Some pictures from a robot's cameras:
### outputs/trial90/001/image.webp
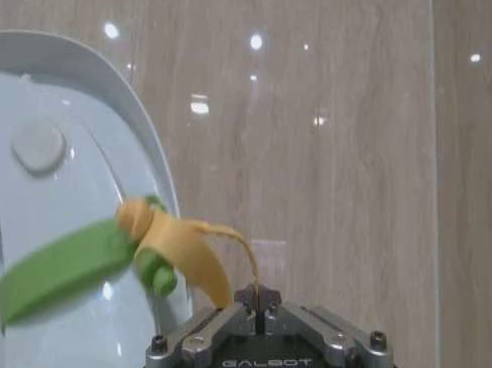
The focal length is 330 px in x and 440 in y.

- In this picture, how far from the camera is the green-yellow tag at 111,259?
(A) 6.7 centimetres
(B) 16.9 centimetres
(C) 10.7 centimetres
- B
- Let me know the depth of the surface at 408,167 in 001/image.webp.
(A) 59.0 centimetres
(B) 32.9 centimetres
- A
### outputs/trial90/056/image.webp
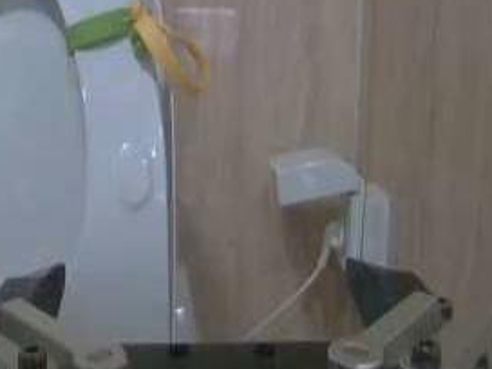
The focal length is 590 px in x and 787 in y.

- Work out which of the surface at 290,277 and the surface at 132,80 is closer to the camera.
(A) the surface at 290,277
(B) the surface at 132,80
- B
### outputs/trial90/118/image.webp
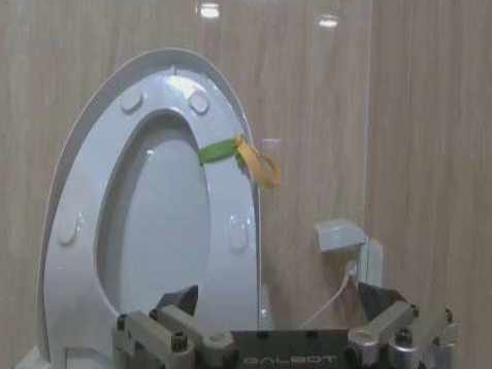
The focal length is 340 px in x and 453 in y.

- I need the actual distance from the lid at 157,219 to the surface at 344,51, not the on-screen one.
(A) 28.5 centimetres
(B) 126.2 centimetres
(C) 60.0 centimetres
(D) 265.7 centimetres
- C
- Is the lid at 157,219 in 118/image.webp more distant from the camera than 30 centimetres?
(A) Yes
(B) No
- A
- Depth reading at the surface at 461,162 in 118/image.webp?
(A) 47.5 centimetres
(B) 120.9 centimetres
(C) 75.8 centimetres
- A
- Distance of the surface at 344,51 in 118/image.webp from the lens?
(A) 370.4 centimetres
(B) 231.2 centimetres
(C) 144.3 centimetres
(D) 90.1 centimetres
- D
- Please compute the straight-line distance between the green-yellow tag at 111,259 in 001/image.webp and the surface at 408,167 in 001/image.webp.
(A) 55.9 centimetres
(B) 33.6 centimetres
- A
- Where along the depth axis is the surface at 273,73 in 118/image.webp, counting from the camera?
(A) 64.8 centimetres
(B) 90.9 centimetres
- B
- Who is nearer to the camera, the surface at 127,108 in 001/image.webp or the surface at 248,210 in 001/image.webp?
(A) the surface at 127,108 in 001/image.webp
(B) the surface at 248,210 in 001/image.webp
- A
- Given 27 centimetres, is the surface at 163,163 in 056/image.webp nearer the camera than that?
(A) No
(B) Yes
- A
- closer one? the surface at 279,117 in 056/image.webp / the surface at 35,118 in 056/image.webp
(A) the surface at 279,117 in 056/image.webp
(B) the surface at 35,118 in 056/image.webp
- B
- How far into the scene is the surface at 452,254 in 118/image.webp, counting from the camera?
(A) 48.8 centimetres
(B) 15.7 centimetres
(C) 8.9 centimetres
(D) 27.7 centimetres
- A
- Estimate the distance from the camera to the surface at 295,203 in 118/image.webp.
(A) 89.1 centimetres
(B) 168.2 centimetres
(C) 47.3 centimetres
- A
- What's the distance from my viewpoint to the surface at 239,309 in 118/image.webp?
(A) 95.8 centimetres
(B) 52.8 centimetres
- B
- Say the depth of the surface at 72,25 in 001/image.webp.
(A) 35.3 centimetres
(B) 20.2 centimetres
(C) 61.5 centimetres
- C
